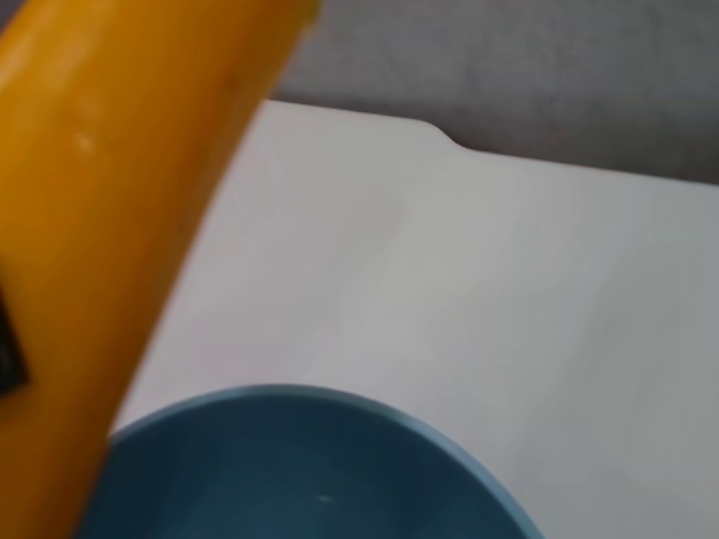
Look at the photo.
Input: What is the depth value of point <709, 152>?
Output: Approximately 19.1 inches
Input: From where this photo was taken, how far away is point <578, 212>?
Output: Approximately 18.5 inches
Input: If you measured from the camera, would point <459, 295> or point <308, 167> be closer?
Output: Point <459, 295>
Input: How far into the scene is point <239, 286>, counting from the camera?
Output: Approximately 20.0 inches
